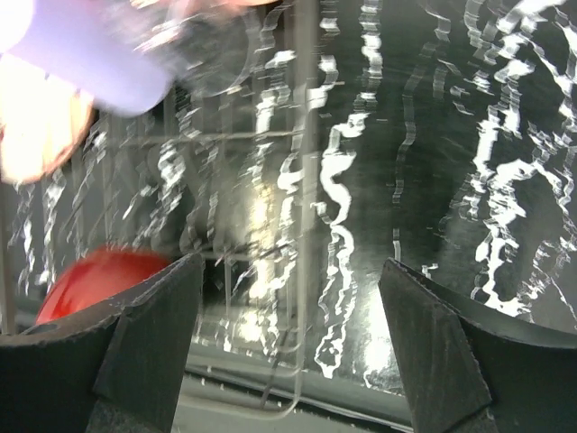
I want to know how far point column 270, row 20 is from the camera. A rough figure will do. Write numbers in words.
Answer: Thirty-two centimetres.
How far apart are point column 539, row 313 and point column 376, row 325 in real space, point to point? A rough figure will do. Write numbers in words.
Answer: Thirteen centimetres.
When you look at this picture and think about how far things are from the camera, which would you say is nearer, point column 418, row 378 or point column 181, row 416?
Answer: Point column 418, row 378.
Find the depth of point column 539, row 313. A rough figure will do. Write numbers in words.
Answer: Twenty-eight centimetres.
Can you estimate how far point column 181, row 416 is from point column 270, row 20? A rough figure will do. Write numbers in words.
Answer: Forty-one centimetres.
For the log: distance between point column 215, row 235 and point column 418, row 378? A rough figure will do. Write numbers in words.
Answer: Twenty-seven centimetres.
